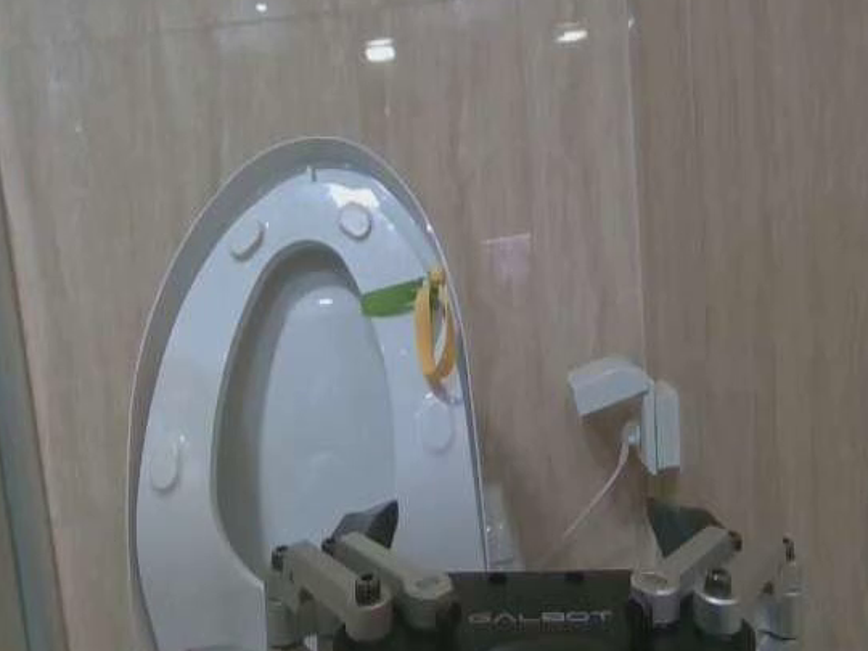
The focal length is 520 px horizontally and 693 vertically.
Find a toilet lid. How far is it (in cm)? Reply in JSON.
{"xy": [286, 412], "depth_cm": 63.4}
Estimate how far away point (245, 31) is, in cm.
87.6
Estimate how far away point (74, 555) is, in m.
0.90
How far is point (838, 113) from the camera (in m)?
0.41
